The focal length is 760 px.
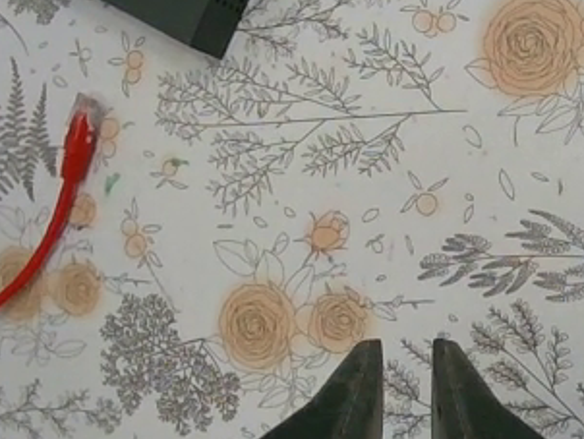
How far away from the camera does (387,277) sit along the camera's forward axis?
32.1 cm

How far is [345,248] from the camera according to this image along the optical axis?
33.2cm

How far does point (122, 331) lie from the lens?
15.27 inches

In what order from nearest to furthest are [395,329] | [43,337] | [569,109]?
[569,109] < [395,329] < [43,337]

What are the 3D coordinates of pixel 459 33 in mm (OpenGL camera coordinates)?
(69, 77, -312)

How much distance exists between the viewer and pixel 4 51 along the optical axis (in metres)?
0.437

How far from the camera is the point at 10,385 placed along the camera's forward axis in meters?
0.423

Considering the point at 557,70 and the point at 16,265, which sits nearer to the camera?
the point at 557,70

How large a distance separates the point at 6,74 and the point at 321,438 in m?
0.388

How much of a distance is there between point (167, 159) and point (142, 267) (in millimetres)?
54

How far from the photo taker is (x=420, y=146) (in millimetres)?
317

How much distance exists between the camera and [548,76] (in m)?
0.293

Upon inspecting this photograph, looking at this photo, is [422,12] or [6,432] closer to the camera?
[422,12]

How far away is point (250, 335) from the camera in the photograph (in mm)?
352

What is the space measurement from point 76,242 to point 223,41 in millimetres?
129

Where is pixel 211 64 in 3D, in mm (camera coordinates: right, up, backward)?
(-36, 72, -371)

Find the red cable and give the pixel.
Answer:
(78, 157)

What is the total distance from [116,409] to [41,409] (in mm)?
50
